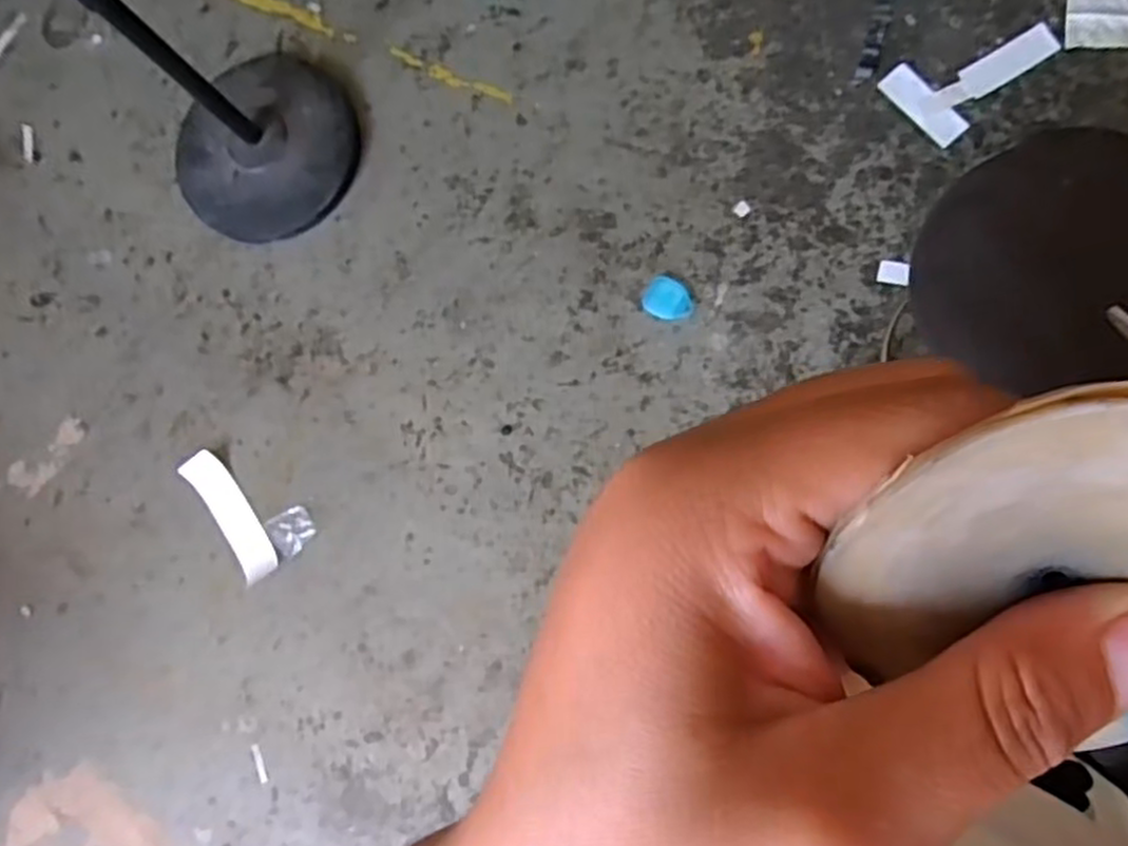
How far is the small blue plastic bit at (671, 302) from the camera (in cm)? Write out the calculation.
Edge pixels: (640, 300), (694, 300)
Actual span ≈ 9.4 cm
Span in the image = 694 - 640 = 54 px
Focal length ≈ 770 px
Distance = focal length · actual span / span in the image = 770 · 9.4 / 54 = 134.0 cm
